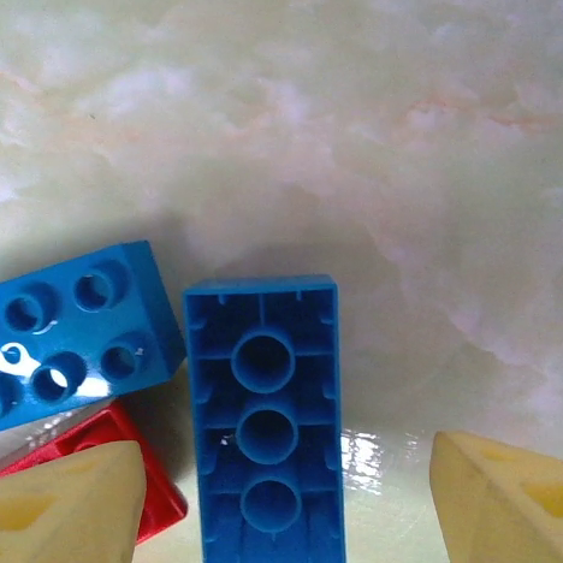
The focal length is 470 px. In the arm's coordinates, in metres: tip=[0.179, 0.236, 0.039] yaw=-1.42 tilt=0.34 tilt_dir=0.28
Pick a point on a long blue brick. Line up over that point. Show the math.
Long blue brick: pixel (265, 420)
Going straight down, the gripper lands at: (287, 450)
Error right in the image: about -0.005 m
Error up in the image: about 0.004 m
Image right, in the arm's axes = (cos(yaw), sin(yaw)) = (cos(-1.42), sin(-1.42)) = (0.150, -0.989)
Image up, in the arm's axes = (-sin(yaw), cos(yaw)) = (0.989, 0.150)
Move = error right * image right + error up * image up = -0.005 * (0.150, -0.989) + 0.004 * (0.989, 0.150) = (0.003, 0.006) m
Target = tip + move = (0.179, 0.236) + (0.003, 0.006) = (0.182, 0.242) m
Distance to move = sqrt(0.003^2 + 0.006^2) = 0.007 m
Lined up already (within 0.02 m)? 0.007 < 0.02, so yes
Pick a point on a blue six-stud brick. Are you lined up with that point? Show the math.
Blue six-stud brick: pixel (52, 339)
Going straight down, the gripper lands at: (287, 450)
Error right in the image: about -0.051 m
Error up in the image: about 0.023 m
Image right, in the arm's axes = (cos(yaw), sin(yaw)) = (cos(-1.42), sin(-1.42)) = (0.150, -0.989)
Image up, in the arm's axes = (-sin(yaw), cos(yaw)) = (0.989, 0.150)
Move = error right * image right + error up * image up = -0.051 * (0.150, -0.989) + 0.023 * (0.989, 0.150) = (0.015, 0.054) m
Target = tip + move = (0.179, 0.236) + (0.015, 0.054) = (0.194, 0.290) m
Distance to move = sqrt(0.015^2 + 0.054^2) = 0.056 m
Lined up (within 0.02 m)? 0.056 >= 0.02, so no
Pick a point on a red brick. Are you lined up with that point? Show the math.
Red brick: pixel (164, 497)
Going straight down, the gripper lands at: (287, 450)
Error right in the image: about -0.030 m
Error up in the image: about -0.017 m
Image right, in the arm's axes = (cos(yaw), sin(yaw)) = (cos(-1.42), sin(-1.42)) = (0.150, -0.989)
Image up, in the arm's axes = (-sin(yaw), cos(yaw)) = (0.989, 0.150)
Move = error right * image right + error up * image up = -0.030 * (0.150, -0.989) + (-0.017) * (0.989, 0.150) = (-0.021, 0.027) m
Target = tip + move = (0.179, 0.236) + (-0.021, 0.027) = (0.158, 0.263) m
Distance to move = sqrt((-0.021)^2 + 0.027^2) = 0.034 m
Lined up (within 0.02 m)? 0.034 >= 0.02, so no
